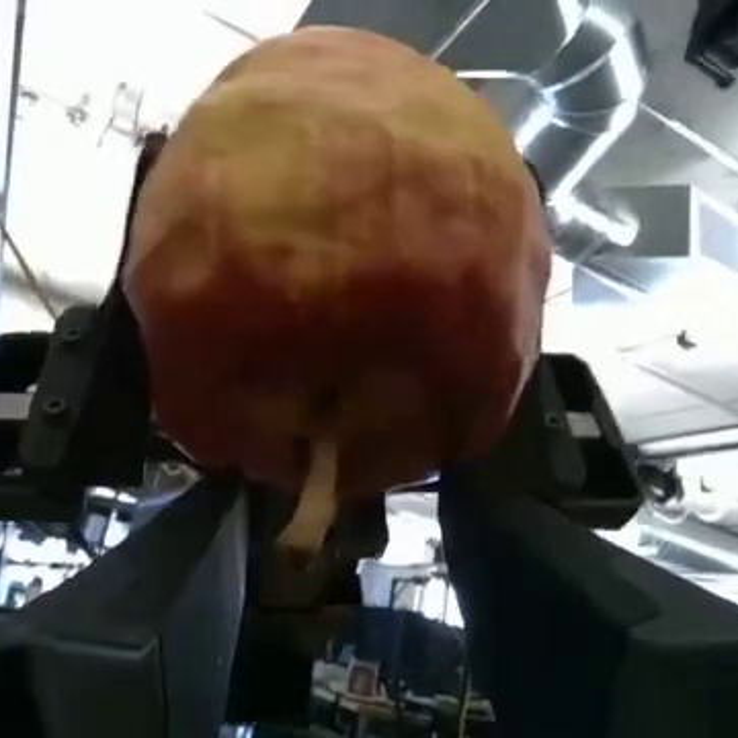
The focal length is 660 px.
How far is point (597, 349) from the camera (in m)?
3.847
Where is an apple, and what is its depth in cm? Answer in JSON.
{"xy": [335, 277], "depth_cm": 8.7}
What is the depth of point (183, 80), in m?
2.646
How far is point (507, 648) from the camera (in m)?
0.087
